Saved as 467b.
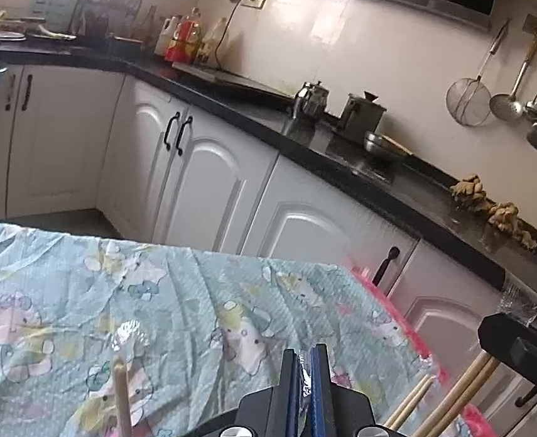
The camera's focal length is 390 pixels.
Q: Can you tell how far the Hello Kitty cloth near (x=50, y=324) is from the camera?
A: 37.6 cm.
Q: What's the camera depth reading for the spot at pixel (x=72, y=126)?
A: 131.3 cm.
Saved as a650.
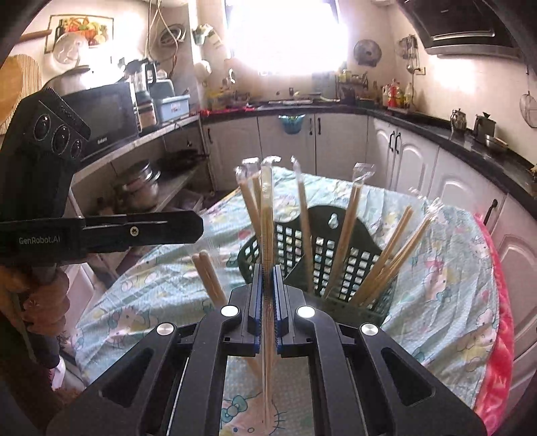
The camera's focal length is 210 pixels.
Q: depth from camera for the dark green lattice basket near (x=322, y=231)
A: 24.1 cm.
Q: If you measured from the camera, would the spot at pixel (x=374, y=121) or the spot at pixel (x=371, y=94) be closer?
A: The spot at pixel (x=374, y=121).
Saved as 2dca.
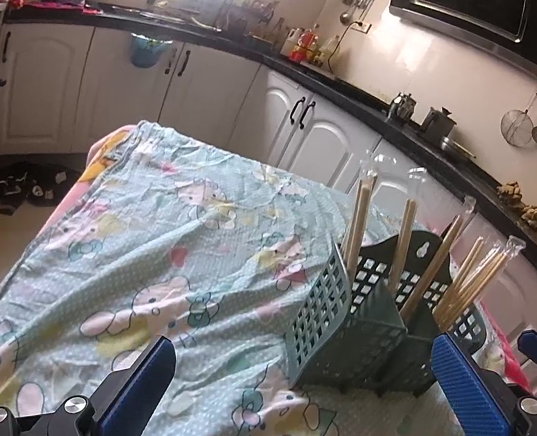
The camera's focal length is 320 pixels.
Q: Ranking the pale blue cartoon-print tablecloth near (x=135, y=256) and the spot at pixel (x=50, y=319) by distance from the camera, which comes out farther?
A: The pale blue cartoon-print tablecloth near (x=135, y=256).
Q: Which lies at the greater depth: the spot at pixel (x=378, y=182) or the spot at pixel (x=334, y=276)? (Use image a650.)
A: The spot at pixel (x=378, y=182).
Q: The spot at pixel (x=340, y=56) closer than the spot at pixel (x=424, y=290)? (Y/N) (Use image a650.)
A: N.
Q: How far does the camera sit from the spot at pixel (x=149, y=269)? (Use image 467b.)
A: 53.8 cm.
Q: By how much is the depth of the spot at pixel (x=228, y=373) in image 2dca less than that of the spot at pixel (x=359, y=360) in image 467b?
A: 25.3 cm.
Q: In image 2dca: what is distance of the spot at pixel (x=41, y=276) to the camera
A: 24.8 cm.
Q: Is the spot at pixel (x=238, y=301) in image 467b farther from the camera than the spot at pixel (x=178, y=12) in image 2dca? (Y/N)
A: N.
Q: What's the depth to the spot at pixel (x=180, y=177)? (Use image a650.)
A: 124.7 cm.
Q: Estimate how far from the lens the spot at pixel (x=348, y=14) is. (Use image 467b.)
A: 138.5 cm.
